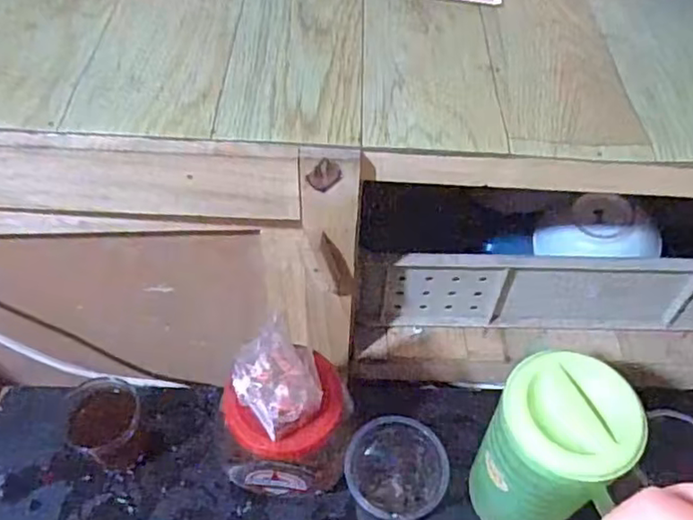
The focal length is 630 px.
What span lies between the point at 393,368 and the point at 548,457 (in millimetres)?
328

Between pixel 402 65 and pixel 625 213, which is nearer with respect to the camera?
pixel 402 65

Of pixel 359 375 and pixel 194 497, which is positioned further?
pixel 359 375

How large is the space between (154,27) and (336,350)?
0.395 m

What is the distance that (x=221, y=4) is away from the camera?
0.645 metres

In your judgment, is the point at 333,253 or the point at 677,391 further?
the point at 677,391

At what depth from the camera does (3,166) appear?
550 mm

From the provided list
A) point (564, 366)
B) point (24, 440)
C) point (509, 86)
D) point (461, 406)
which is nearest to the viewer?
point (564, 366)

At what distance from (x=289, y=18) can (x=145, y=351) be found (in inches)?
19.54

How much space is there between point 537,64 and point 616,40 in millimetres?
102

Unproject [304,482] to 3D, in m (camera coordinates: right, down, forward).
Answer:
(-0.040, 0.211, 0.593)

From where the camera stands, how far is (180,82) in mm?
563

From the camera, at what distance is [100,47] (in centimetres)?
59.2

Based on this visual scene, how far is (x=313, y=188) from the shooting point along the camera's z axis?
1.778 feet

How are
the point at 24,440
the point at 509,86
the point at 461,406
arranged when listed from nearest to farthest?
the point at 509,86, the point at 24,440, the point at 461,406

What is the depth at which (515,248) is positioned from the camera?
0.811m

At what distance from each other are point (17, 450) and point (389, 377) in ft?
1.352

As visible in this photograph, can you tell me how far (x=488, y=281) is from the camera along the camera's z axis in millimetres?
734

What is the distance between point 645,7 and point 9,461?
82.8 centimetres

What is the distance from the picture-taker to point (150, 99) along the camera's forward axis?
547 mm

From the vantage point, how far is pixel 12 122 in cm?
53.4

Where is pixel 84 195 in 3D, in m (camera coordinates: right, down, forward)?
(-0.229, -0.057, 0.554)

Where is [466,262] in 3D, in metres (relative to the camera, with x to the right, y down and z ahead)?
(0.137, 0.003, 0.708)
